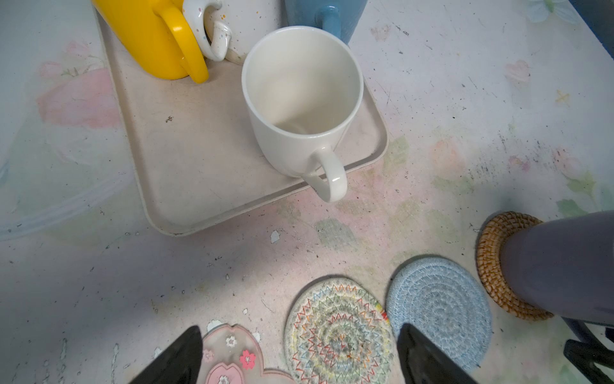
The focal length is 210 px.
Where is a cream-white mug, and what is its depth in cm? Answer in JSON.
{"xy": [301, 75], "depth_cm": 18.6}
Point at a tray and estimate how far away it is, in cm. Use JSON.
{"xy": [205, 173], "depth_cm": 23.3}
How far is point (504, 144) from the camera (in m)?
0.269
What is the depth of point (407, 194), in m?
0.247
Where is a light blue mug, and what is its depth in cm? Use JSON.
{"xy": [331, 15], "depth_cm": 17.7}
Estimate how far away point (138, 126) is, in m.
0.239
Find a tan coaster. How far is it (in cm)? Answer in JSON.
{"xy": [508, 223], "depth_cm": 24.5}
